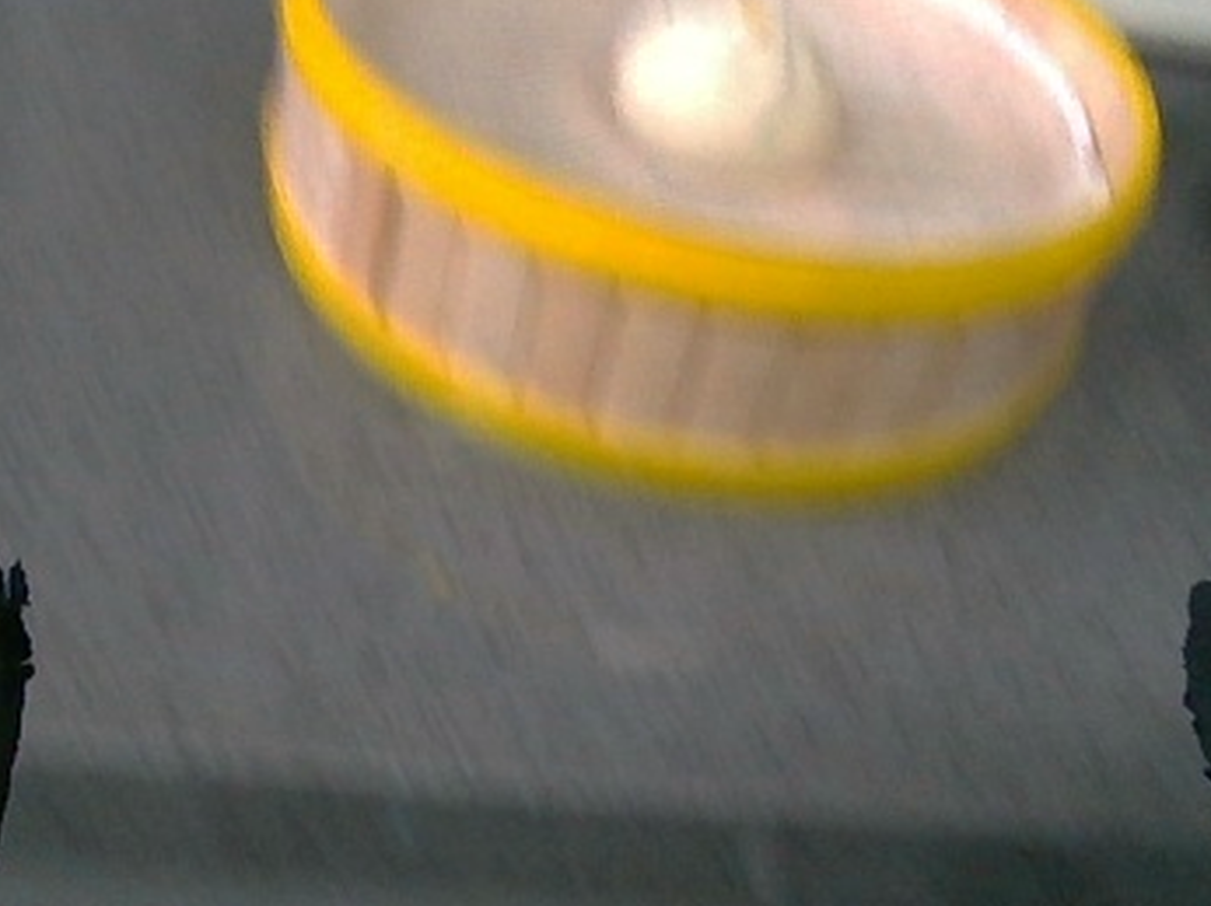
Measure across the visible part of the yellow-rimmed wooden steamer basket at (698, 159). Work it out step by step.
Actual size ≈ 18.1 cm
Edge pixels: (280, 47), (1105, 267)
Size in pixels = sqrt((1105 - 280)^2 + (267 - 47)^2) = 854 px
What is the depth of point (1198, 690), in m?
0.099
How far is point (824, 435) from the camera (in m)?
0.287
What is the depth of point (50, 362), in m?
0.301
